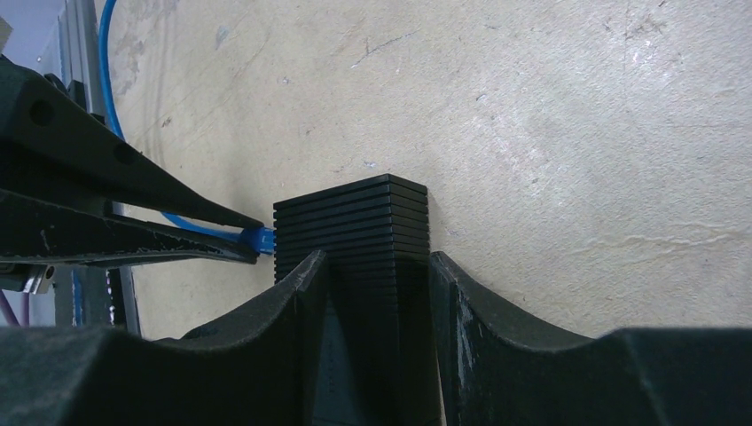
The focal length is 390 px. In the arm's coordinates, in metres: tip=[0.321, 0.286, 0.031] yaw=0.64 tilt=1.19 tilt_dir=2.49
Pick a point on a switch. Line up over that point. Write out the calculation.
Switch: pixel (355, 217)
Where the gripper would land: (378, 286)
Offset right in the image ≈ -0.001 m
Offset up in the image ≈ 0.025 m
Image right, in the arm's axes = (cos(yaw), sin(yaw)) = (cos(0.64), sin(0.64)) = (0.802, 0.597)
Image up, in the arm's axes = (-sin(yaw), cos(yaw)) = (-0.597, 0.802)
Move = offset right * image right + offset up * image up = -0.001 * (0.802, 0.597) + 0.025 * (-0.597, 0.802) = (-0.016, 0.019) m
Goal = tip + move = (0.321, 0.286) + (-0.016, 0.019) = (0.305, 0.305) m
Distance to move = sqrt((-0.016)^2 + 0.019^2) = 0.025 m
Lined up already (within 0.02 m)? 0.025 >= 0.02, so no
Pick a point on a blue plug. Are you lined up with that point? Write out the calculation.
Blue plug: pixel (259, 238)
Where the gripper would land: (378, 286)
Offset right in the image ≈ -0.073 m
Offset up in the image ≈ 0.029 m
Image right, in the arm's axes = (cos(yaw), sin(yaw)) = (cos(0.64), sin(0.64)) = (0.802, 0.597)
Image up, in the arm's axes = (-sin(yaw), cos(yaw)) = (-0.597, 0.802)
Move = offset right * image right + offset up * image up = -0.073 * (0.802, 0.597) + 0.029 * (-0.597, 0.802) = (-0.076, -0.020) m
Goal = tip + move = (0.321, 0.286) + (-0.076, -0.020) = (0.245, 0.266) m
Distance to move = sqrt((-0.076)^2 + (-0.020)^2) = 0.079 m
Lined up (within 0.02 m)? 0.079 >= 0.02, so no
